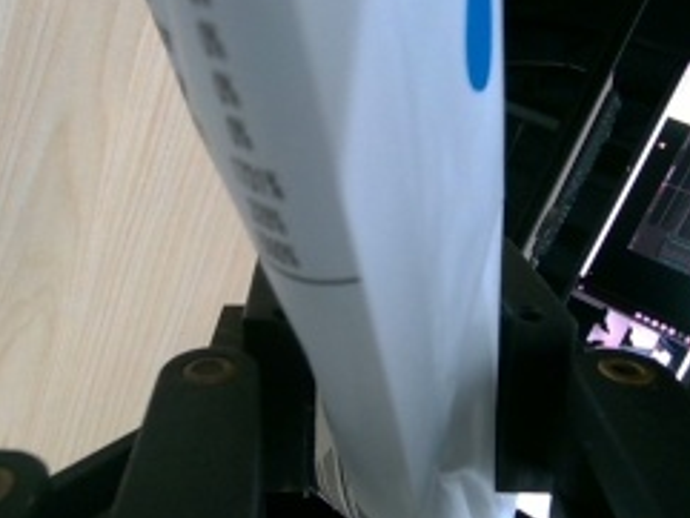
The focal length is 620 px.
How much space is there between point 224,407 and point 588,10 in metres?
1.871

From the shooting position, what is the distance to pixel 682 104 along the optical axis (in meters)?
1.709

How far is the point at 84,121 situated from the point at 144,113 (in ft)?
0.110

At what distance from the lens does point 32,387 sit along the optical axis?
0.289 meters

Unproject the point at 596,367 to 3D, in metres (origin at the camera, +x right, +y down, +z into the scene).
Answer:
(0.030, 0.013, 0.075)

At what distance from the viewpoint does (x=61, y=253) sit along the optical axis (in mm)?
265

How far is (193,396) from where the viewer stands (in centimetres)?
6.8

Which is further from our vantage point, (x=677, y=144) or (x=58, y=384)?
(x=677, y=144)

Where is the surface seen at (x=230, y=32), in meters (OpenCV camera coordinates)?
(-0.008, -0.016, 0.044)

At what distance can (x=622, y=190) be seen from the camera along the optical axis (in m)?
1.810

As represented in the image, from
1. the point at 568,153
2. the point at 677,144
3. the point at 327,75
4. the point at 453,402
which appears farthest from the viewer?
the point at 677,144

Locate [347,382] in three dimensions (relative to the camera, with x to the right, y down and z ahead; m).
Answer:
(0.000, 0.013, 0.067)

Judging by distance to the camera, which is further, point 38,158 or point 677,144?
point 677,144

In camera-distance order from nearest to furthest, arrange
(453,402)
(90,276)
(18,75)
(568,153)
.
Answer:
(453,402) < (18,75) < (90,276) < (568,153)

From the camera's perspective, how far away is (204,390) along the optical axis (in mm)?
69

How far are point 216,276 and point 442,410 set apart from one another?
1.111 ft

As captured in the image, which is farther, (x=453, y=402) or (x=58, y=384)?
(x=58, y=384)

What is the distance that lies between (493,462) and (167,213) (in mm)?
267

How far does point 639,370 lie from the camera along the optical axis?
0.075 m

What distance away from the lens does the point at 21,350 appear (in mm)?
270

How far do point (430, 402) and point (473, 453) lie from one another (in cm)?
1.4

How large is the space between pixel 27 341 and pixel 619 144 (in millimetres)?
1818

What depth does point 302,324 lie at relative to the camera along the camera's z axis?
6.2 cm
